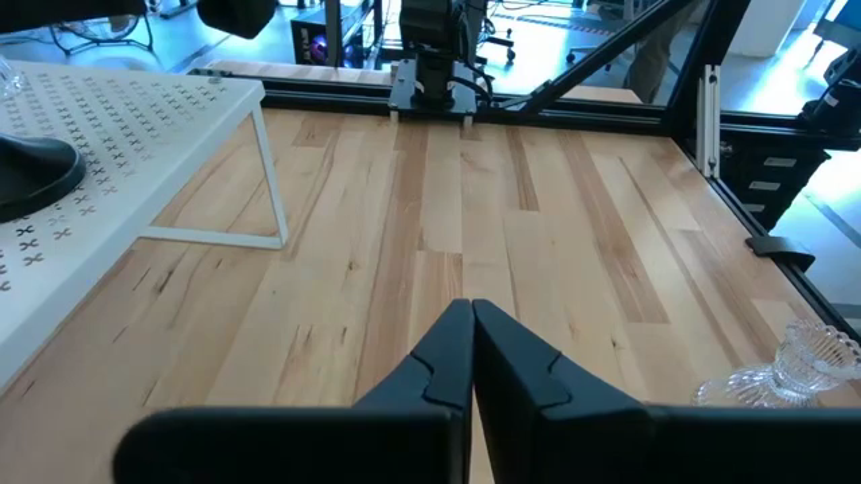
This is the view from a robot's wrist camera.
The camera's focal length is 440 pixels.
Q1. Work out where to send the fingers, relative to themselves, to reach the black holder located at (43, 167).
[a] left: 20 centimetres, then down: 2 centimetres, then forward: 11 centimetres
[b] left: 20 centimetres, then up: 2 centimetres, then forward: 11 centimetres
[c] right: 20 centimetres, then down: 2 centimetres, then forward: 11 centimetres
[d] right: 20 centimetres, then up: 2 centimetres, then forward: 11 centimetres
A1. [b] left: 20 centimetres, then up: 2 centimetres, then forward: 11 centimetres

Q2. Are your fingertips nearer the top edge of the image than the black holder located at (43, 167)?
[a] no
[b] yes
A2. [a] no

